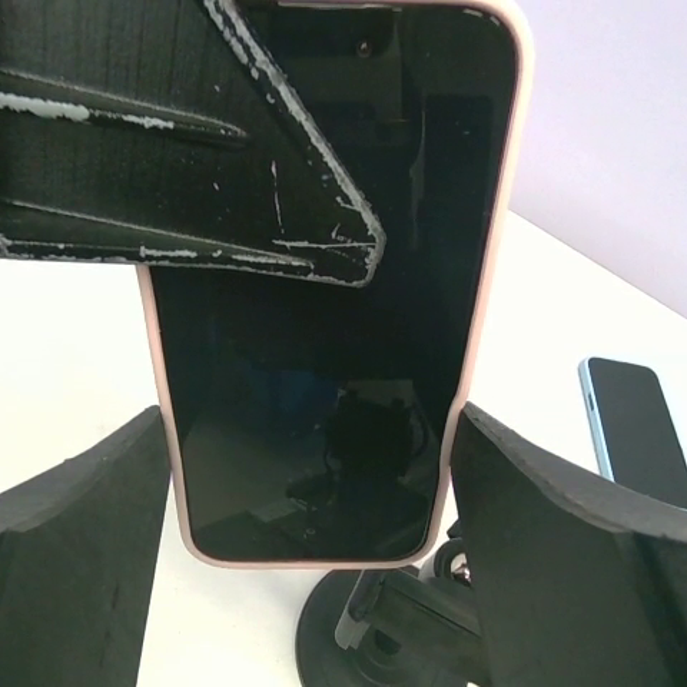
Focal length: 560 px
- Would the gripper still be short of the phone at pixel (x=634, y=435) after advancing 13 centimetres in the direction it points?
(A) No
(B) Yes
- (B)
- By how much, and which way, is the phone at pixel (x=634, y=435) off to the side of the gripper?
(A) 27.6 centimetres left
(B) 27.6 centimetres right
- (B)
